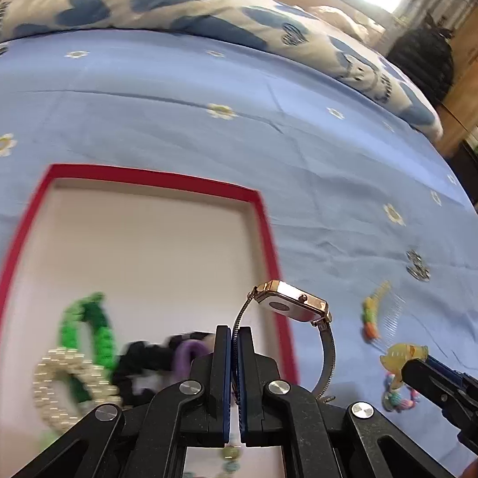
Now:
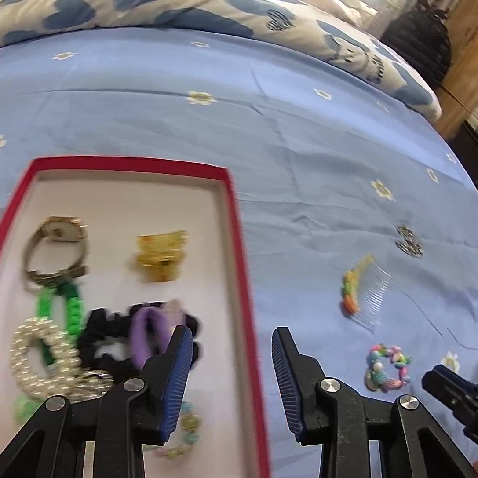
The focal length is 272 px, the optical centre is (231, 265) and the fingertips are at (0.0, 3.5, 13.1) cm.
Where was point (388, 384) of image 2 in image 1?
[402, 405]
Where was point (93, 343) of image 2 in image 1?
[129, 377]
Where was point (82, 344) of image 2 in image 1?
[117, 378]
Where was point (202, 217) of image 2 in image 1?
[232, 239]
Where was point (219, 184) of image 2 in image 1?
[249, 206]
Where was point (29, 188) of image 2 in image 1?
[45, 196]
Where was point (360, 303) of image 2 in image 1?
[379, 330]
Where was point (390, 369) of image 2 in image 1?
[404, 391]
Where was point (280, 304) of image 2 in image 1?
[311, 333]
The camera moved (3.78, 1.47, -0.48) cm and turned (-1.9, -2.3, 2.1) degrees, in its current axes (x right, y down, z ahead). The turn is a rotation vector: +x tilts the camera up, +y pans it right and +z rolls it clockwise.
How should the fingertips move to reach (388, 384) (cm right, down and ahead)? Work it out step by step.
Same point in image 1: (402, 405)
Lens distortion: too large to triangulate
Depth by eye ≈ 21.4 cm
Right of the camera ≈ 15.3 cm
Down from the camera ≈ 11.6 cm
From the fingertips = (right, down, depth) - fingertips = (15.3, 11.6, 21.4) - (0.0, 3.5, 13.1) = (15.3, 8.1, 8.3) cm
Would closing now pinch that exact spot? no
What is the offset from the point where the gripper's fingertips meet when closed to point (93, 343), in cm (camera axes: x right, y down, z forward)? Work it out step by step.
Same point in image 1: (129, 377)
Lens distortion: too large to triangulate
Depth by eye ≈ 16.2 cm
Right of the camera ≈ -9.3 cm
Down from the camera ≈ 5.3 cm
From the fingertips = (right, down, depth) - fingertips = (-9.3, 5.3, 16.2) - (0.0, 3.5, 13.1) = (-9.3, 1.8, 3.1) cm
Would closing now pinch that exact spot? no
